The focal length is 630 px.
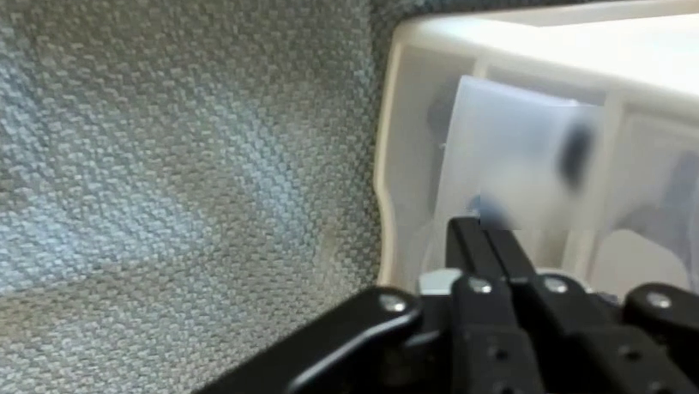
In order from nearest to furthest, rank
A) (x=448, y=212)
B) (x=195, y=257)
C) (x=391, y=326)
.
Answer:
(x=391, y=326)
(x=448, y=212)
(x=195, y=257)

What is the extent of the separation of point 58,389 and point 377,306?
157 millimetres

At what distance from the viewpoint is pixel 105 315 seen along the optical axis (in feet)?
0.726

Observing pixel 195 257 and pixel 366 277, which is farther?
pixel 366 277

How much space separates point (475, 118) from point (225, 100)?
0.273 feet

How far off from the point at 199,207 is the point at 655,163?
148 mm

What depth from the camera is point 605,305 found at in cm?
12.4

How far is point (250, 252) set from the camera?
0.778ft

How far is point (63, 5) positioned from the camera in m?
0.185

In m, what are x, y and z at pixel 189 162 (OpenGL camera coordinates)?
(-0.054, 0.012, -0.216)

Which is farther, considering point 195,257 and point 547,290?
point 195,257

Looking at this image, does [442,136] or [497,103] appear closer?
[497,103]

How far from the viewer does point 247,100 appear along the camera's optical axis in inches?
8.53

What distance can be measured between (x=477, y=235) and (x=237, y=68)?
0.104 meters

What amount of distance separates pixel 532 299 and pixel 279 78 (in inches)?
5.04

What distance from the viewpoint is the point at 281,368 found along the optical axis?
0.331 feet

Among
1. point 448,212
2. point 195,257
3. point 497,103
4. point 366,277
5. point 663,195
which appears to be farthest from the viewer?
point 366,277

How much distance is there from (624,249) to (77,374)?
0.609ft

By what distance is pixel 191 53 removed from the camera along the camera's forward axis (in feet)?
0.666

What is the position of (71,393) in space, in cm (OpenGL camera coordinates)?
(-9.8, -7.0, -22.6)

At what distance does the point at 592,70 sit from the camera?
15.3 centimetres

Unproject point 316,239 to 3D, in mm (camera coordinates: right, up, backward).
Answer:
(-13, -17, -247)

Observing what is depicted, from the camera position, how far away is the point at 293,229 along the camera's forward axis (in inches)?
9.35
